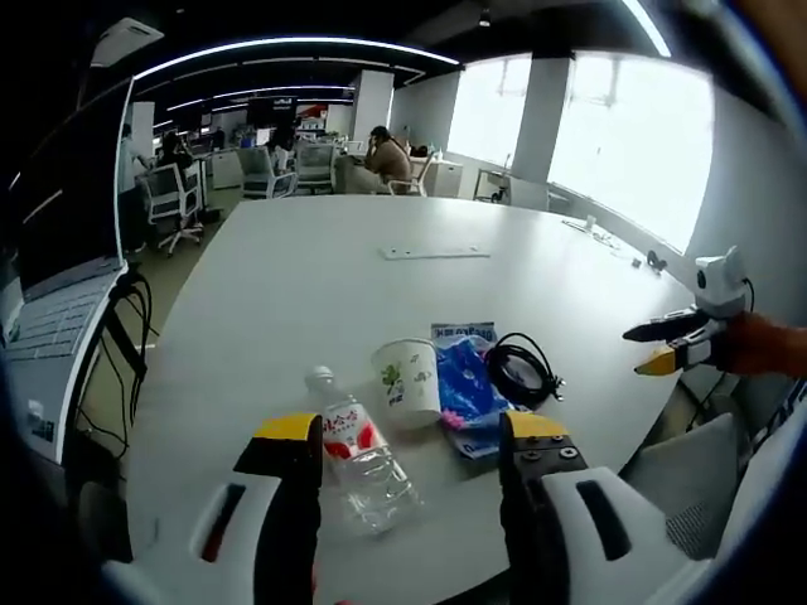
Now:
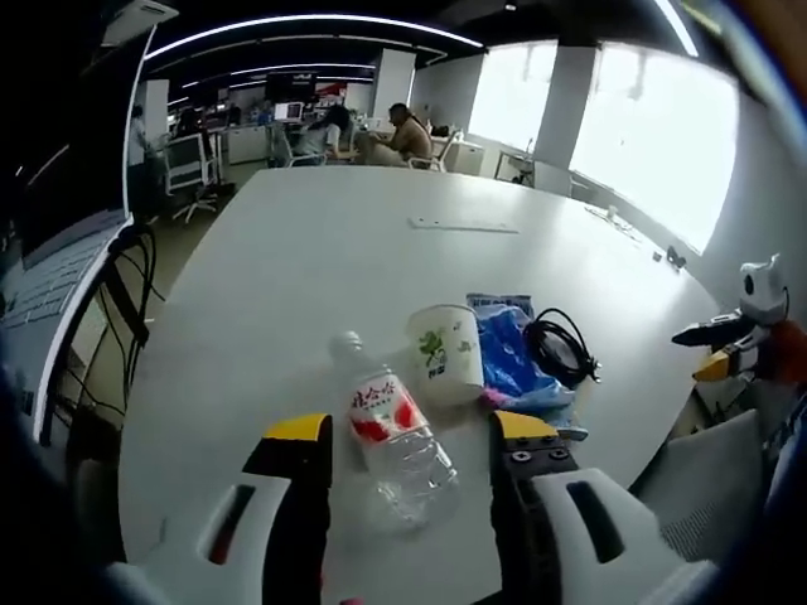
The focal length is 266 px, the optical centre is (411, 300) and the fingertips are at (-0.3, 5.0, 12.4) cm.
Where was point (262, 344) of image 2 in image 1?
[247, 376]
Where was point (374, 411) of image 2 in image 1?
[341, 434]
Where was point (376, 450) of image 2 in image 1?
[343, 466]
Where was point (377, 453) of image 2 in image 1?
[345, 469]
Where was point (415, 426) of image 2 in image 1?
[374, 447]
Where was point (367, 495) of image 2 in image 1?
[340, 505]
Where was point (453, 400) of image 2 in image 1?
[411, 424]
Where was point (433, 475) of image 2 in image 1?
[389, 488]
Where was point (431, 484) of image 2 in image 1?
[388, 495]
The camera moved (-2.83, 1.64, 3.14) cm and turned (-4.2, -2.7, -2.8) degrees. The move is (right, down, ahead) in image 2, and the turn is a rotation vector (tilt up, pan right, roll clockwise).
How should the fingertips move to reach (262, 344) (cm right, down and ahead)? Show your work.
Match in image 1: (247, 376)
Lens distortion: too large to triangulate
Depth by eye ≈ 25.4 cm
Right of the camera ≈ -16.2 cm
Down from the camera ≈ 4.8 cm
From the fingertips = (right, down, depth) - fingertips = (-16.2, 4.8, 25.4) - (-0.3, 5.0, 12.4) = (-15.9, -0.2, 13.0) cm
Between the fingers? no
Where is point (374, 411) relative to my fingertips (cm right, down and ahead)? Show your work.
Match in image 1: (341, 434)
Lens distortion: too large to triangulate
Depth by eye ≈ 16.8 cm
Right of the camera ≈ -2.5 cm
Down from the camera ≈ 7.5 cm
From the fingertips = (right, down, depth) - fingertips = (-2.5, 7.5, 16.8) - (-0.3, 5.0, 12.4) = (-2.2, 2.5, 4.4) cm
Between the fingers? no
